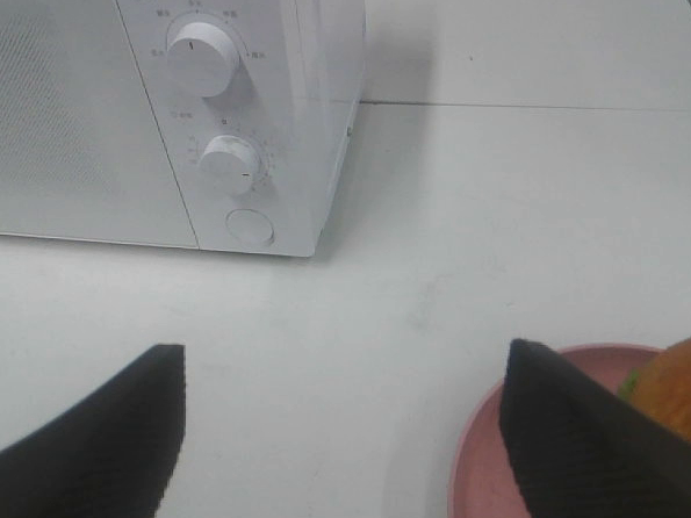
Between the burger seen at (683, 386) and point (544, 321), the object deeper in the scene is point (544, 321).
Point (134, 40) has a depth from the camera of 32.5 centimeters.
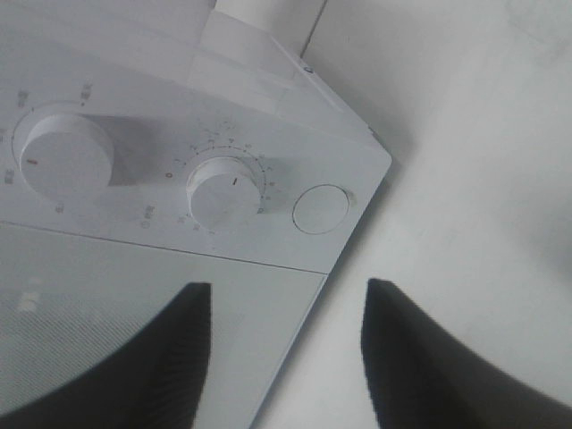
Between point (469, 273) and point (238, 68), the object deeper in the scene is point (238, 68).
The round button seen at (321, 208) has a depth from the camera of 26.3 centimeters.
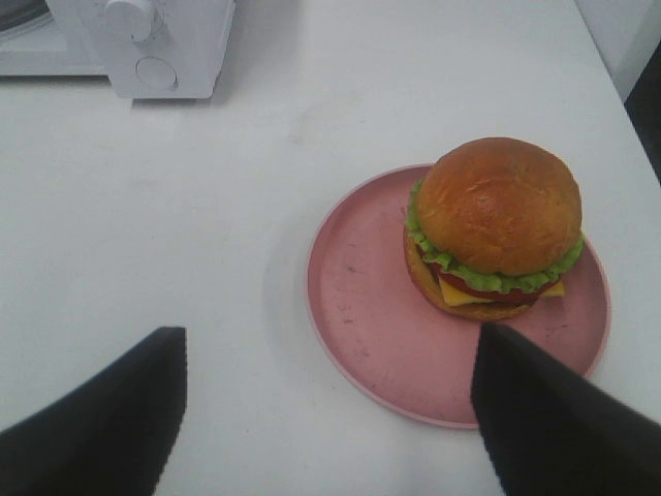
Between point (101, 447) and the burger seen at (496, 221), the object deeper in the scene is the burger seen at (496, 221).
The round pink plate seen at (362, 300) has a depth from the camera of 38.5 centimeters.
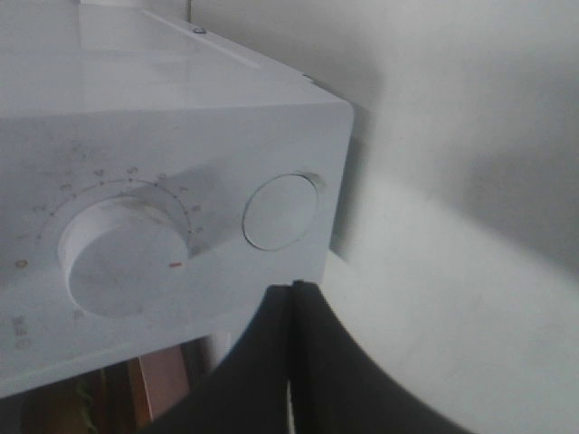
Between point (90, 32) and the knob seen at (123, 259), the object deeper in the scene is point (90, 32).
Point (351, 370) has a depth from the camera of 7.7 centimeters.
